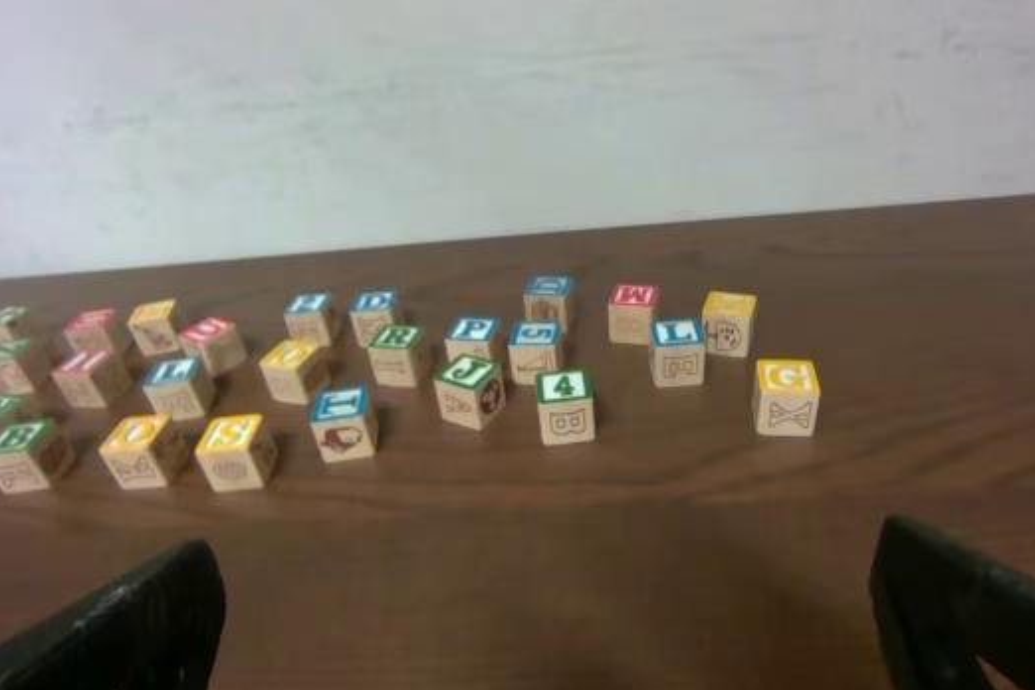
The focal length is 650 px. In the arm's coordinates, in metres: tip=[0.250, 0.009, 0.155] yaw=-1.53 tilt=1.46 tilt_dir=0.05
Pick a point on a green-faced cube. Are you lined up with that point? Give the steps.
Green-faced cube: at (566, 395)
Spot straight below the gripper: below the image
Error right in the image: about 0.006 m
Error up in the image: about 0.227 m
Image right, in the arm's axes = (cos(yaw), sin(yaw)) = (cos(-1.53), sin(-1.53)) = (0.041, -0.999)
Image up, in the arm's axes = (-sin(yaw), cos(yaw)) = (0.999, 0.041)
Move = error right * image right + error up * image up = 0.006 * (0.041, -0.999) + 0.227 * (0.999, 0.041) = (0.227, 0.003) m
New position = tip + move = (0.250, 0.009) + (0.227, 0.003) = (0.477, 0.012) m
Distance to move = sqrt(0.227^2 + 0.003^2) = 0.227 m
Lined up (within 0.02 m)? 0.227 >= 0.02, so no
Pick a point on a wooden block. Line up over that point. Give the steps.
Wooden block: at (786, 385)
Spot straight below the gripper: below the image
Error right in the image: about 0.123 m
Error up in the image: about 0.220 m
Image right, in the arm's axes = (cos(yaw), sin(yaw)) = (cos(-1.53), sin(-1.53)) = (0.041, -0.999)
Image up, in the arm's axes = (-sin(yaw), cos(yaw)) = (0.999, 0.041)
Move = error right * image right + error up * image up = 0.123 * (0.041, -0.999) + 0.220 * (0.999, 0.041) = (0.225, -0.114) m
New position = tip + move = (0.250, 0.009) + (0.225, -0.114) = (0.475, -0.105) m
Distance to move = sqrt(0.225^2 + (-0.114)^2) = 0.252 m
Lined up before the move (within 0.02 m)? 0.252 >= 0.02, so no
